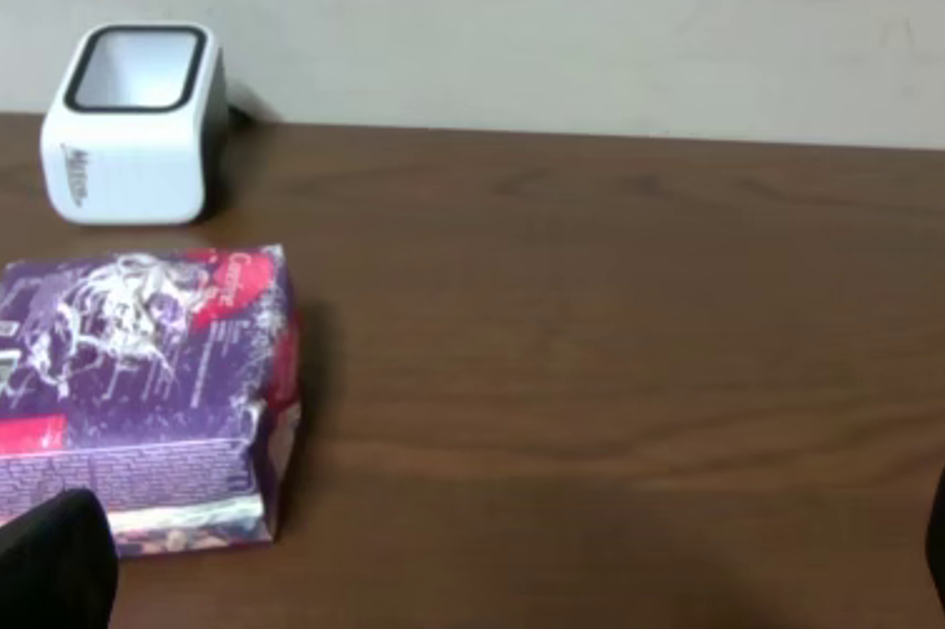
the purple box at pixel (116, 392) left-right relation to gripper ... Left
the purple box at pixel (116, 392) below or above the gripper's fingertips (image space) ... Above
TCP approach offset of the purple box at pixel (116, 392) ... 15.3 cm
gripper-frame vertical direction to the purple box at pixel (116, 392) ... Down
